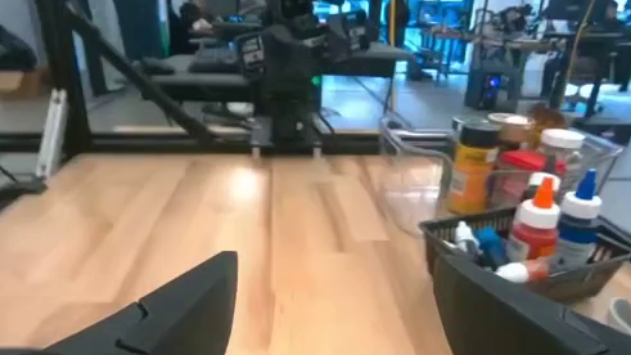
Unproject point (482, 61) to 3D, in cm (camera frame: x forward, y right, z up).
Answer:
(508.1, 199.3, 138.4)

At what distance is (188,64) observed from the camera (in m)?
1.221

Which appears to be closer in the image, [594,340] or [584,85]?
[594,340]

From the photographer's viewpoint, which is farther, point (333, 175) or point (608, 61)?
point (608, 61)

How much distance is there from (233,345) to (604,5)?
478.3cm

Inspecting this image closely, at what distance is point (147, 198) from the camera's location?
553 millimetres

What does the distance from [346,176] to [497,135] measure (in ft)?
0.761

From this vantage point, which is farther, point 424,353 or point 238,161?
point 238,161

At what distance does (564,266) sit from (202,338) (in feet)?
1.218

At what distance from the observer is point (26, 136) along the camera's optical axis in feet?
2.415

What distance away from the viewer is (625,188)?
295.7 centimetres

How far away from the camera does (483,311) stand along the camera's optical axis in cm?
8.1

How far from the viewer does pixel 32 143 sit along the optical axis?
716 millimetres

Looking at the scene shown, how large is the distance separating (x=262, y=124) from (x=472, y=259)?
0.560 metres

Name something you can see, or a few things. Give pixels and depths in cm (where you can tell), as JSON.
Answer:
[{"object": "black bin", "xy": [541, 241], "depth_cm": 33.5}, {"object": "clear bin", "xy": [501, 156]}]

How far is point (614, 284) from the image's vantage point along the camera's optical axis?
1.344 ft

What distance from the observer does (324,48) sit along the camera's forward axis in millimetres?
571

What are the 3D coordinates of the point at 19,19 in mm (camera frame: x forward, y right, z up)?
(4701, -3363, 1789)
